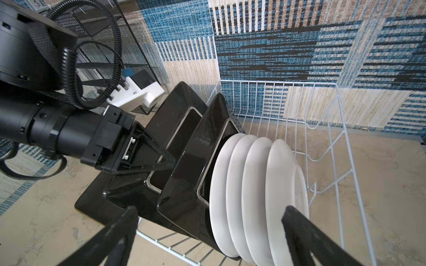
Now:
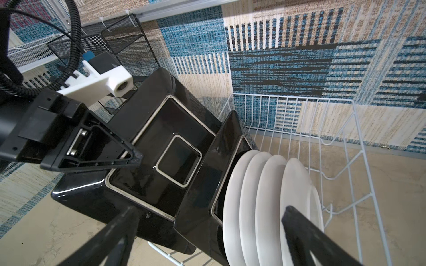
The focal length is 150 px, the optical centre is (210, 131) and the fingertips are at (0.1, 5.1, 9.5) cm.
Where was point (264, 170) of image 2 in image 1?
[250, 151]
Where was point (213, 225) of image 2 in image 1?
[200, 207]
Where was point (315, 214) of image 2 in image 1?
[300, 195]
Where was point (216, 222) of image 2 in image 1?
[203, 204]
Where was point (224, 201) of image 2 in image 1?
[210, 182]
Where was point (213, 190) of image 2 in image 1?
[200, 172]
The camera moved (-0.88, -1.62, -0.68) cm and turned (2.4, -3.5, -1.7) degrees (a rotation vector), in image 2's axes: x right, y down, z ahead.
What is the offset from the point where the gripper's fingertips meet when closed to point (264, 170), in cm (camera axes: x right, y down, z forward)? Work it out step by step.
In image 1: (250, 151)
Lens distortion: small, but non-square pixels can throw off triangulation
Depth: about 23.6 cm
Right of the camera: about 8.5 cm
Down from the camera: about 5.6 cm
From the fingertips = (right, down, depth) - fingertips = (8.5, 5.6, 23.6) - (0.1, 5.1, 9.5) = (8.4, 0.5, 14.1) cm
Between the fingers? no
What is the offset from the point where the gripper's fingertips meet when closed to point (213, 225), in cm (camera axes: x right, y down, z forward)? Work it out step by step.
In image 1: (200, 207)
Lens distortion: small, but non-square pixels can throw off triangulation
Depth: about 21.2 cm
Right of the camera: about 0.4 cm
Down from the camera: about 12.3 cm
From the fingertips = (right, down, depth) - fingertips = (0.4, 12.3, 21.2) - (0.1, 5.1, 9.5) = (0.3, 7.2, 11.7) cm
Between the fingers? no
